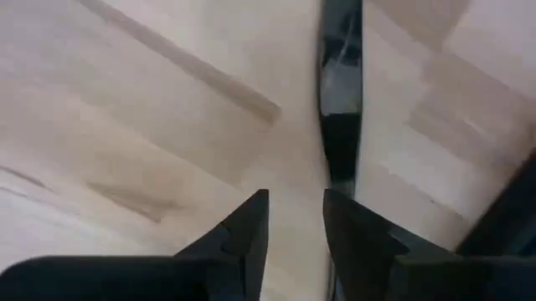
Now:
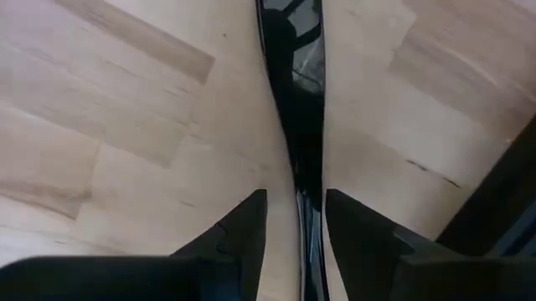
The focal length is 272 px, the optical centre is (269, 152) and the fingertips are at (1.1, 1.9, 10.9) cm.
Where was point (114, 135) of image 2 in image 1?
[200, 159]
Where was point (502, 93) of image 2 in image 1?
[494, 146]
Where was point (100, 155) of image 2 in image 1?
[188, 174]
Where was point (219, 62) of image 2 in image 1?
[284, 110]
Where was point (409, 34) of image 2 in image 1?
[424, 99]
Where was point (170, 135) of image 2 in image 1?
[240, 162]
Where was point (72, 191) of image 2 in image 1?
[161, 200]
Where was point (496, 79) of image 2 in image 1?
[489, 137]
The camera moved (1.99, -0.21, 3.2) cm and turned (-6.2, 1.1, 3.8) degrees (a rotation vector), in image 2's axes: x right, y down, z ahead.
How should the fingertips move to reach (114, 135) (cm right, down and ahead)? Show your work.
In image 1: (200, 159)
Lens distortion: small
With the camera's turn undone = (200, 159) rotated by (6.2, -1.1, -3.8) degrees = (194, 134)
Disparity in x = 194 - 114 = 80 px
Pixels from centre = 194 - 269 = -75 px
Depth = (focal length × move right - pixels from centre × move ahead) / disparity = (272 × 1.99 - (-75) × 3.2) / 80 = (541.28 - (-240)) / 80 = 781.28 / 80 = 9.8 cm
Right of the camera = (x - centre x) × depth / focal length = (114 - 269) × 9.8 / 272 = -5.6 cm
Down from the camera = (y - centre y) × depth / focal length = (135 - 152) × 9.8 / 272 = -0.6 cm
Offset = (right, down, depth) - fingertips = (-5.6, -0.6, 9.8) - (1.1, 1.9, 10.9) = (-6.7, -2.5, -1.1) cm
Would the fingertips close on that exact spot? no
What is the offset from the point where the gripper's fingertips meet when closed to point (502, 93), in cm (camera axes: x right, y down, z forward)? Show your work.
In image 1: (494, 146)
Lens distortion: small
With the camera's turn undone = (494, 146) rotated by (6.2, -1.1, -3.8) degrees = (486, 102)
Disparity in x = 486 - 502 = -16 px
Pixels from centre = 486 - 269 = 217 px
Depth = (focal length × move right - pixels from centre × move ahead) / disparity = (272 × 1.99 - 217 × 3.2) / (-16) = (541.28 - 694.4) / (-16) = -153.12 / (-16) = 9.6 cm
Right of the camera = (x - centre x) × depth / focal length = (502 - 269) × 9.6 / 272 = 8.2 cm
Down from the camera = (y - centre y) × depth / focal length = (93 - 152) × 9.6 / 272 = -2.1 cm
Offset = (right, down, depth) - fingertips = (8.2, -2.1, 9.6) - (1.1, 1.9, 10.9) = (7.1, -4.0, -1.3) cm
Would the fingertips close on that exact spot? no
